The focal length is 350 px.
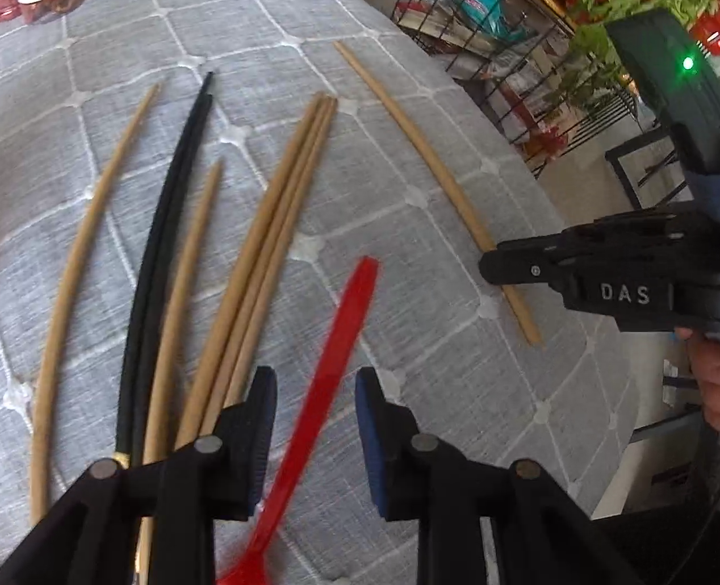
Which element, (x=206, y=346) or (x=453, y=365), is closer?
(x=206, y=346)

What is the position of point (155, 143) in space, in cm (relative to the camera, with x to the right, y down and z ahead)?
(-9.6, -7.3, 13.7)

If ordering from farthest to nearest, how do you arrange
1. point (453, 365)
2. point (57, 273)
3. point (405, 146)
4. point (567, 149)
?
1. point (567, 149)
2. point (405, 146)
3. point (453, 365)
4. point (57, 273)

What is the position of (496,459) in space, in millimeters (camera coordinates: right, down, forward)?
(72, 84, 155)

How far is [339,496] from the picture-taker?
126mm

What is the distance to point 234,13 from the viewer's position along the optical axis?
0.584ft

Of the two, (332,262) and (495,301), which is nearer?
(332,262)

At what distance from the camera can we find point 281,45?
0.603 feet

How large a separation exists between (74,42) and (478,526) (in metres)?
0.305

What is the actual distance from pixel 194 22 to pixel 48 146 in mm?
131

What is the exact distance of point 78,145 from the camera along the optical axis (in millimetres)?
119

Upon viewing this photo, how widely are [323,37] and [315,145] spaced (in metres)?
0.112

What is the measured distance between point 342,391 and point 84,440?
0.108 metres

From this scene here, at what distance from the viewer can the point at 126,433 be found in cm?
9.8

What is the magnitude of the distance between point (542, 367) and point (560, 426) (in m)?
0.041

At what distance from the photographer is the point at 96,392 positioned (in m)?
0.101

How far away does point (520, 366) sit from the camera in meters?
0.176

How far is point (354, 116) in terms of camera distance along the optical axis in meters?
0.186

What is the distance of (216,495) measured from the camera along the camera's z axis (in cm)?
6.3

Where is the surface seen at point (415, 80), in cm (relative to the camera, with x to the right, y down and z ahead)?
(4.5, -15.3, 21.9)

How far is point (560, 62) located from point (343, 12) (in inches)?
8.60

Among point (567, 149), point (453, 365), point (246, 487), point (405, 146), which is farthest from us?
point (567, 149)

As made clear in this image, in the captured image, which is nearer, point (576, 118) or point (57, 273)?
point (57, 273)
